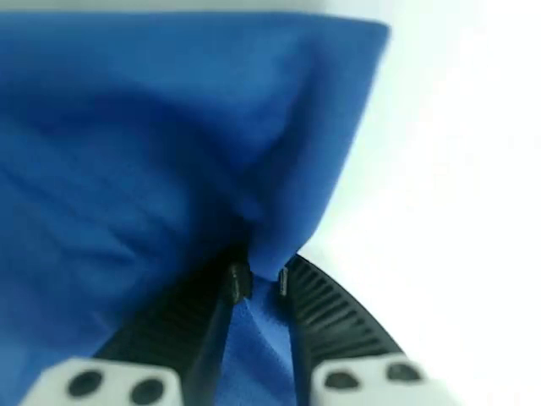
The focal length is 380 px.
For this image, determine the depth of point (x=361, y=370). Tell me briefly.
Point (x=361, y=370) sits about 7.6 centimetres away.
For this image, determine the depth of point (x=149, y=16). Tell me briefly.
Point (x=149, y=16) sits about 10.2 centimetres away.
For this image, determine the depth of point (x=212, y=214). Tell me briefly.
Point (x=212, y=214) sits about 12.8 centimetres away.
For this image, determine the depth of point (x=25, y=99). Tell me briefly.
Point (x=25, y=99) sits about 10.6 centimetres away.
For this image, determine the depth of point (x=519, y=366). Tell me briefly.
Point (x=519, y=366) sits about 15.6 centimetres away.
